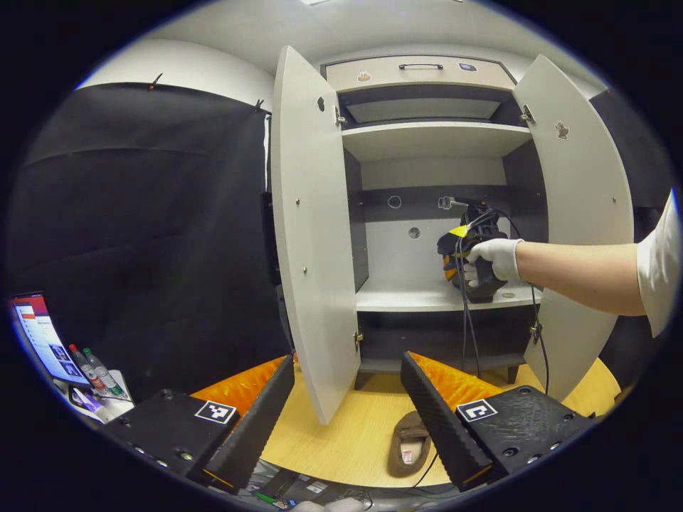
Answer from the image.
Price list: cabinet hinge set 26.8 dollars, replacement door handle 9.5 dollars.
Q: I'd like to know the distance between the white shelf at x=417, y=299 and pixel x=239, y=146.
A: 103.6 cm
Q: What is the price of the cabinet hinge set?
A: 26.8 dollars
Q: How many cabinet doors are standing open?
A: Two cabinet doors are standing open.
Q: What's the range from the camera to the white shelf at x=417, y=299?
A: 49.7 cm
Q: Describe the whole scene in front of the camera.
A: A white and dark grey cabinet stands open on a light wooden surface, with a brown shoe in front of it. A gloved hand reaches in from the right holding a black device with cables. Black cloth hangs on the left, near a lit screen and some bottles.
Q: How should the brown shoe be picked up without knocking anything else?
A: Grip its edge and lift it straight up.
